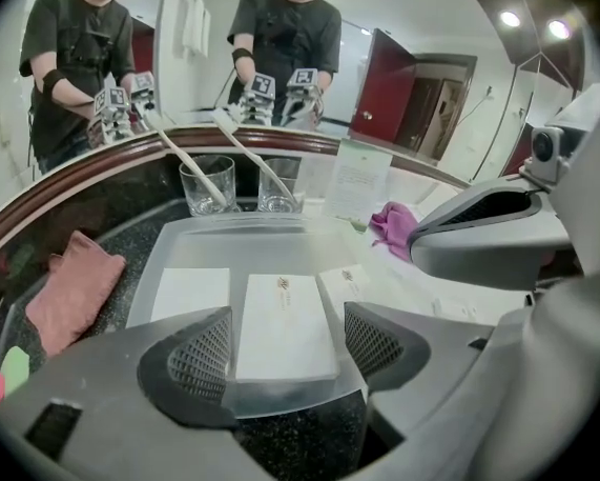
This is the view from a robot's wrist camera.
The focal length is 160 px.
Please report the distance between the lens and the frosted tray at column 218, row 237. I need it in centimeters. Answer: 16.0 centimeters
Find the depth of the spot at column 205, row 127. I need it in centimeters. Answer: 17.7 centimeters
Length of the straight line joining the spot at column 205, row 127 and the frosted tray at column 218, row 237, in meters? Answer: 0.172 meters
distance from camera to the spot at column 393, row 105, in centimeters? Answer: 123.4 centimeters
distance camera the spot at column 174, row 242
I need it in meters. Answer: 0.147 meters
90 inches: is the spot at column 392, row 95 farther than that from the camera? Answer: nope
